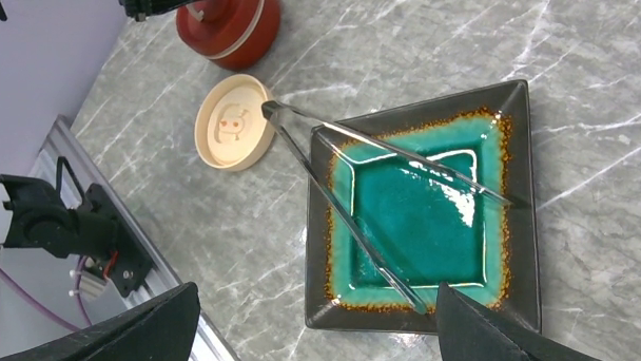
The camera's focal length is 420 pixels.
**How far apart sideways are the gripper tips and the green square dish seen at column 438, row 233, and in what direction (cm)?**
right 10 cm

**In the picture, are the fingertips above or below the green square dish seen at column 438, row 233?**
below

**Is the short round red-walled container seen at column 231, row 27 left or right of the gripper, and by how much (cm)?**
left 11 cm

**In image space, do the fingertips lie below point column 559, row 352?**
no

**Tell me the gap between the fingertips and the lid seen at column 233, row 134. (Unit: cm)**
41 cm

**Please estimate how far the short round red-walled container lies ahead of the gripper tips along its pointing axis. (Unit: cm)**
40 cm

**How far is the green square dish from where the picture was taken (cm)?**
36 cm

